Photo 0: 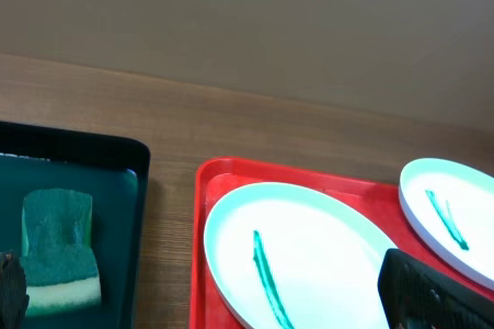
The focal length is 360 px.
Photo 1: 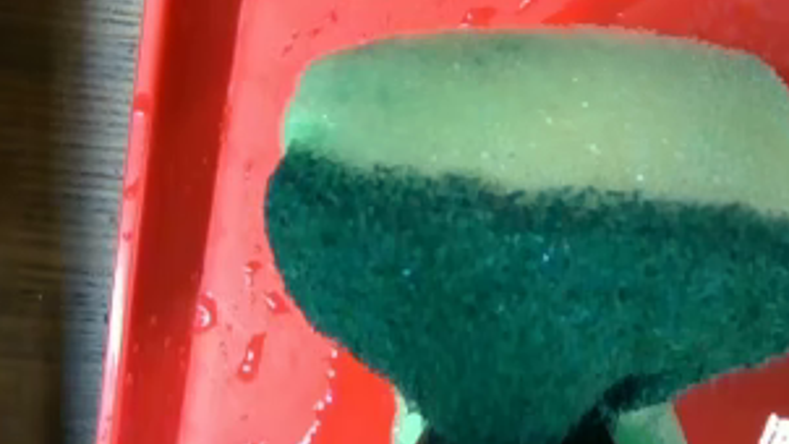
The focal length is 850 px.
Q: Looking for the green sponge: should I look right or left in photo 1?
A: Right
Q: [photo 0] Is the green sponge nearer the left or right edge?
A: Left
